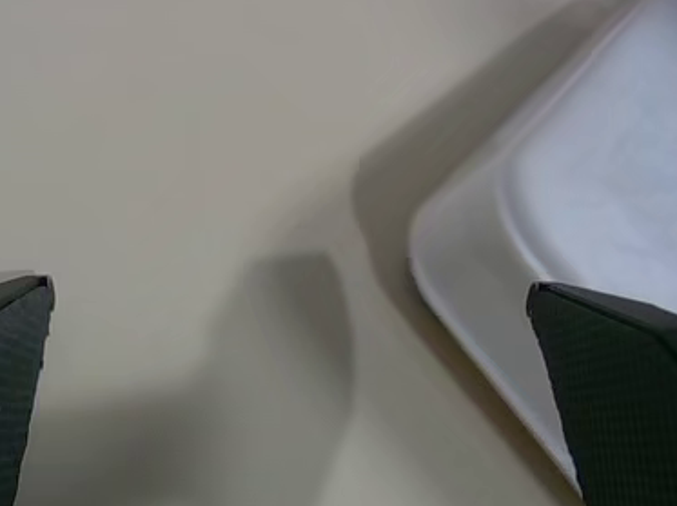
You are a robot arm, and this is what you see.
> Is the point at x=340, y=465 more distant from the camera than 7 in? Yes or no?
no
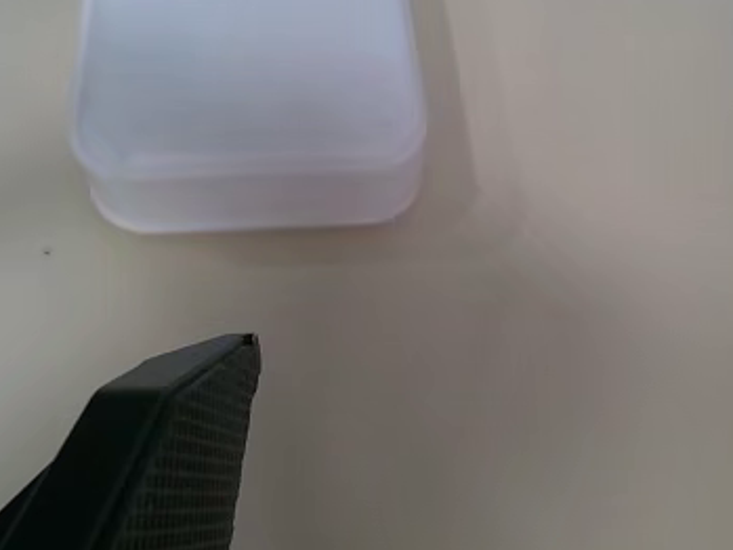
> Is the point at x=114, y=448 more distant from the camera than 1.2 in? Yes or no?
yes
